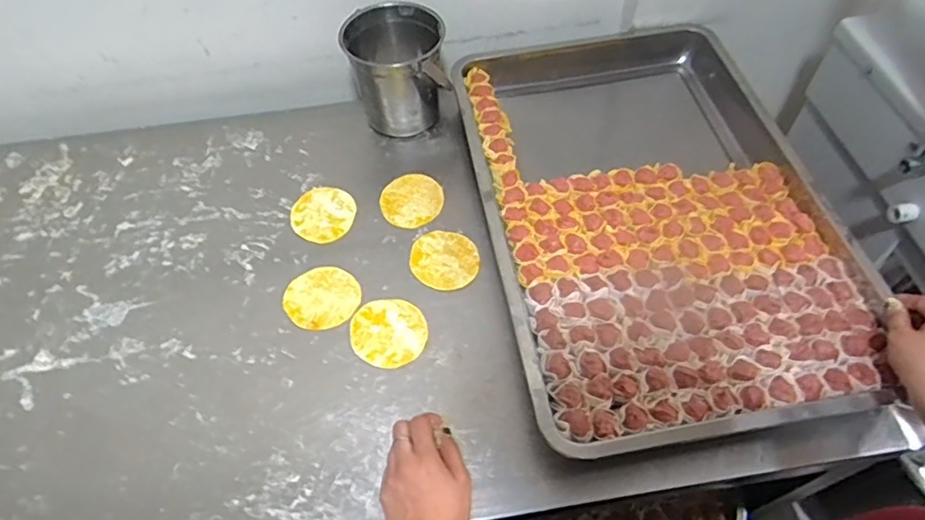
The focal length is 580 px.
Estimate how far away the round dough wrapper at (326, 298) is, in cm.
68.2
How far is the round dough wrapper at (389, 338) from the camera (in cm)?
65.3
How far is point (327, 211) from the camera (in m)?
0.753
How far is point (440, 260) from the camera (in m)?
0.705
